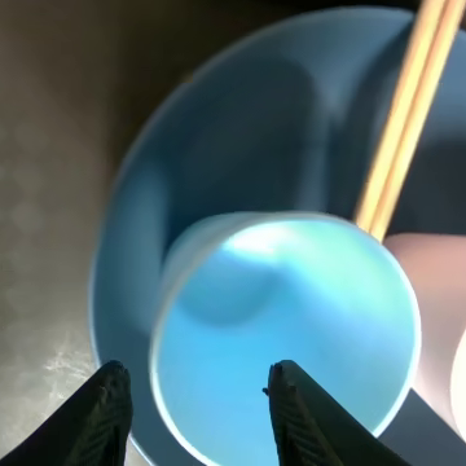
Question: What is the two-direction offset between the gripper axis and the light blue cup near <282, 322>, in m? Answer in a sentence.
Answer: To center the light blue cup near <282, 322> on the tool axis, the gripper moves 0.035 metres to the right and 0.034 metres down.

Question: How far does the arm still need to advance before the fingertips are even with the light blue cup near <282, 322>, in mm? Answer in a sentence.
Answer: The fingertips would draw even with the light blue cup near <282, 322> after a forward move of 65 millimetres.

